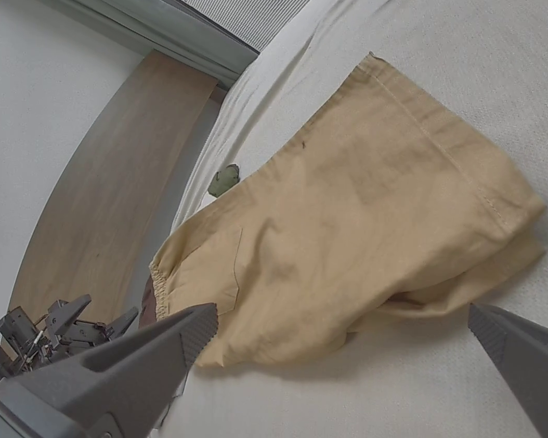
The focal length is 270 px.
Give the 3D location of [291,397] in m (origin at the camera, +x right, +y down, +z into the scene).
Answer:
(0.008, 0.147, 0.207)

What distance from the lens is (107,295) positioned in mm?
918

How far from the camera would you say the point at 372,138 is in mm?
201

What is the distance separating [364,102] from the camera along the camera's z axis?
0.232 metres

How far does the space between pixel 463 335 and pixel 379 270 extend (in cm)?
5.4

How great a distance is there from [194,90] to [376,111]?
4.202ft

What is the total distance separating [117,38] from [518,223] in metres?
1.676

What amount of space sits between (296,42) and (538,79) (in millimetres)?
667

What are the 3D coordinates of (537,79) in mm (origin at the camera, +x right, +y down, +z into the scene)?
(145, -75, 91)

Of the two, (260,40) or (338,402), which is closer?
(338,402)

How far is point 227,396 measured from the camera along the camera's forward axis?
30.2cm

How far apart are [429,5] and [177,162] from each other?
3.770 ft

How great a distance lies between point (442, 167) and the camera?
132 mm

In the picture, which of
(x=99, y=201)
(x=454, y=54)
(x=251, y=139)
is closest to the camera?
(x=454, y=54)

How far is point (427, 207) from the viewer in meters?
0.131

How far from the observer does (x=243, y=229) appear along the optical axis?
0.357 metres

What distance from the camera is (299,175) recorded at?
0.988ft

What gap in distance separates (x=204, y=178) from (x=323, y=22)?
560 mm

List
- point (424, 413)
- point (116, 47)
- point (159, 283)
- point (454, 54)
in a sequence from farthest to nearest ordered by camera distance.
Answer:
point (116, 47)
point (159, 283)
point (454, 54)
point (424, 413)

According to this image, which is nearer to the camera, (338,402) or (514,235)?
(514,235)

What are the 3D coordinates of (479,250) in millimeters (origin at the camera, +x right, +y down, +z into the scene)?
(87, 17, 96)

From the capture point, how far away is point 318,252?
0.722 feet

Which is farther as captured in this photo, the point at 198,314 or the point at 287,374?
the point at 287,374
